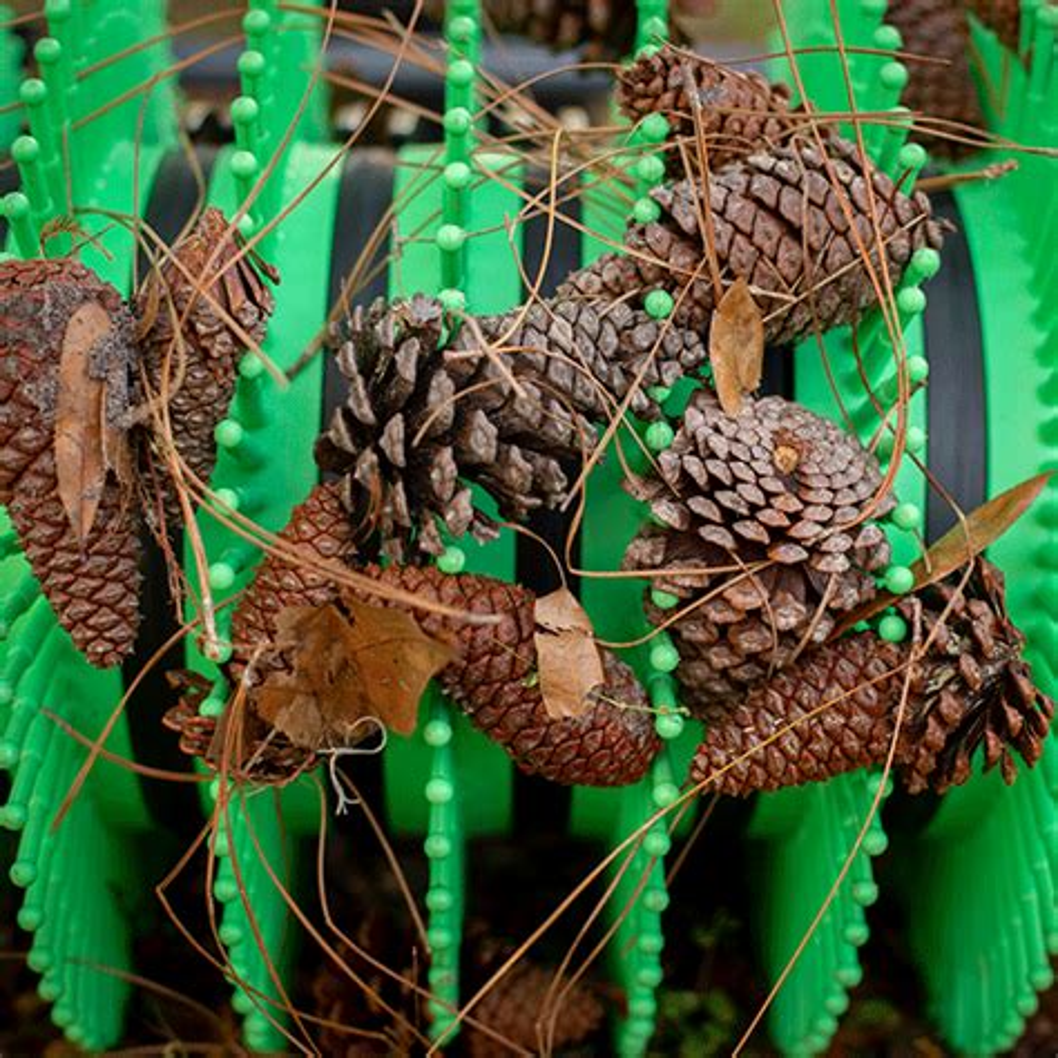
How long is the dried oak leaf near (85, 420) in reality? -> approximately 59 millimeters
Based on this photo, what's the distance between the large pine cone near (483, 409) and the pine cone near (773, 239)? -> approximately 92 millimeters
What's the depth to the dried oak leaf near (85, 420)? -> approximately 586 millimeters
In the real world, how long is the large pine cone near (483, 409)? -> approximately 98 millimeters
